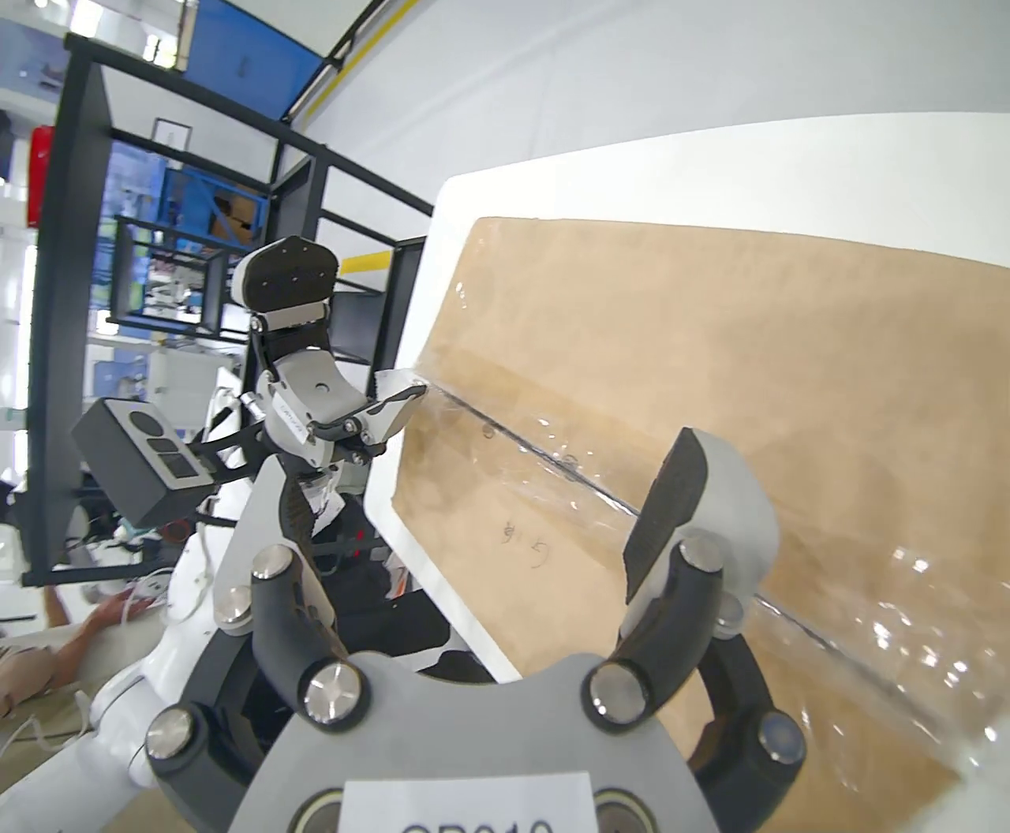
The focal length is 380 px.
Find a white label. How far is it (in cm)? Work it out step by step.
Location: (282, 406)
Edges: (273, 394), (305, 439)
Span in pixels = √((305 - 273)² + (439 - 394)²) = 55 px
Actual span ≈ 3.8 cm
Depth = focal length · actual span / span in pixels = 380 · 3.8 / 55 = 26.3 cm
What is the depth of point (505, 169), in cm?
50.9
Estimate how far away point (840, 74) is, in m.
0.654
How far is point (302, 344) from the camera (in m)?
0.259
